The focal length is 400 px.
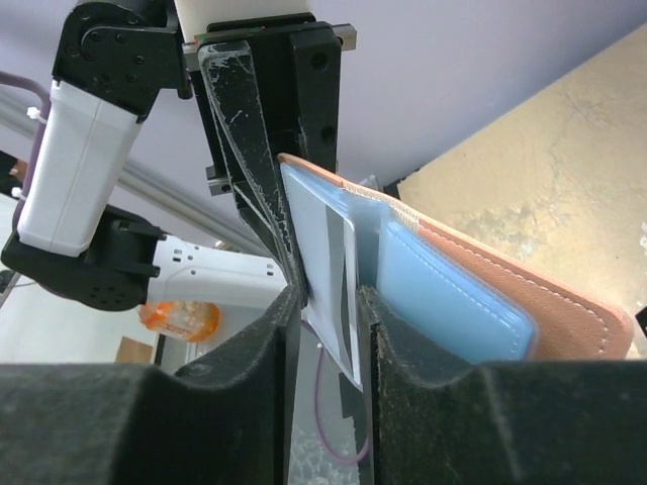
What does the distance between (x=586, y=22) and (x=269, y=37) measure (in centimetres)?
56.7

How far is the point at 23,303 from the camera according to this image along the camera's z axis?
226.2 cm

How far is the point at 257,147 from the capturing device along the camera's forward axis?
18.0cm

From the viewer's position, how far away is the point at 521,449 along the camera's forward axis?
0.030 metres

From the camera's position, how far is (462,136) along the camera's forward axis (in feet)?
2.220

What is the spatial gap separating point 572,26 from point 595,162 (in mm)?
206

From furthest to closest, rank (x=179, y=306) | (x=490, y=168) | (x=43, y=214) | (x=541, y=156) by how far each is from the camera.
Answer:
(x=179, y=306)
(x=490, y=168)
(x=541, y=156)
(x=43, y=214)

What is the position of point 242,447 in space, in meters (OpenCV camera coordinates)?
(-0.013, 0.030, 0.060)

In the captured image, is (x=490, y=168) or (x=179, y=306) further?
(x=179, y=306)

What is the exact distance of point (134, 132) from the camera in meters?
0.291

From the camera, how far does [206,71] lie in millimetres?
161

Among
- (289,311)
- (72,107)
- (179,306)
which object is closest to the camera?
(289,311)

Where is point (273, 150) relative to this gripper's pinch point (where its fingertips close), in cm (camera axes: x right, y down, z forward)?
(-2.6, -6.2, 3.7)

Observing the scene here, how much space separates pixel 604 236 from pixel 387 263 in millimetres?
418

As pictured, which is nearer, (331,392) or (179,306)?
(331,392)

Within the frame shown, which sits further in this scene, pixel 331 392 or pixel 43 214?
pixel 331 392

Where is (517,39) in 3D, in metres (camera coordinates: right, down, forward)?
(0.262, -0.292, 0.551)

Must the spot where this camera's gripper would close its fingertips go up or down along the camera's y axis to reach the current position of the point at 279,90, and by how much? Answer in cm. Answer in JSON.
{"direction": "up", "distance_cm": 8.7}

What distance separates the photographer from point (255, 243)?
0.861 m

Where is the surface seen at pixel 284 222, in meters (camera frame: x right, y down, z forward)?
(-0.021, -0.012, 0.187)

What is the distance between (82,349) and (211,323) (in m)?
2.027

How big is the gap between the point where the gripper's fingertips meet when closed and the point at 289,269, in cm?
4.7

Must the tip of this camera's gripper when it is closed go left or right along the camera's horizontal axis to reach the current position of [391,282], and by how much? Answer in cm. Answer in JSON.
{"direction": "right", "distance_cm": 2.2}

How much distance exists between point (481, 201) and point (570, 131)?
143 mm

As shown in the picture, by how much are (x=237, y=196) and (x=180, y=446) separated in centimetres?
19.6

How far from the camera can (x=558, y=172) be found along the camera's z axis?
0.509 metres

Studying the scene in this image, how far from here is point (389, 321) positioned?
0.103 meters
